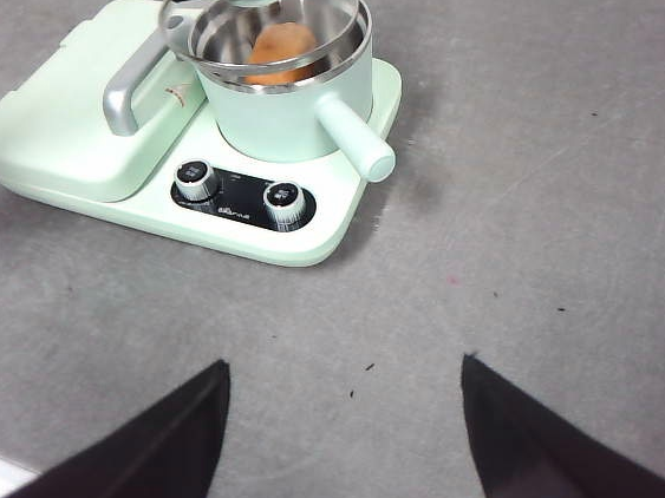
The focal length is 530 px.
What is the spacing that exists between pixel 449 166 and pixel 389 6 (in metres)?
0.30

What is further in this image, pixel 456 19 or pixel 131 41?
pixel 456 19

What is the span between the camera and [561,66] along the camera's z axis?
2.009 feet

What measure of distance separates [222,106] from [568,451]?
0.43 metres

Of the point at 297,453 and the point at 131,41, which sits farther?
the point at 131,41

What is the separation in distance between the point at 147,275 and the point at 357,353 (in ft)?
0.69

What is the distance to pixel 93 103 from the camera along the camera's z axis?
1.670 ft

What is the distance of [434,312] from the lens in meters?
0.45

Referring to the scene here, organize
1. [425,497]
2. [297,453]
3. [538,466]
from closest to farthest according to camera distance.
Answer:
[538,466] → [425,497] → [297,453]

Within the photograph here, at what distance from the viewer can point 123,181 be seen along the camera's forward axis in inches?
18.50

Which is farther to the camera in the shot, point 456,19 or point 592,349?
point 456,19

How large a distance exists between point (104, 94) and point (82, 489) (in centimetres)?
45.2

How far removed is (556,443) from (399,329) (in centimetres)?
36.5

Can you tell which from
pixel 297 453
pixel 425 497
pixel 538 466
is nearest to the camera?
pixel 538 466

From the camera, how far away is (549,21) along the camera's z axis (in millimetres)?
661

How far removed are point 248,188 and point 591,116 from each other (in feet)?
1.22

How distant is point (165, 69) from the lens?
50.4cm

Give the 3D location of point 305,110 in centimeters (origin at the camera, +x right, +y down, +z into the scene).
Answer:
(-2.2, -11.4, 43.8)

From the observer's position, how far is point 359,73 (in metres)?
0.45

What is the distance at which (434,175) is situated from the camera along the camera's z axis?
0.54m

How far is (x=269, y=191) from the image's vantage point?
1.472 ft

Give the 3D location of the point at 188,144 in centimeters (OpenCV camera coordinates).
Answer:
(-13.8, -10.1, 51.5)

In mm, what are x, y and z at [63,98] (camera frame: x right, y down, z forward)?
(-258, -145, 518)
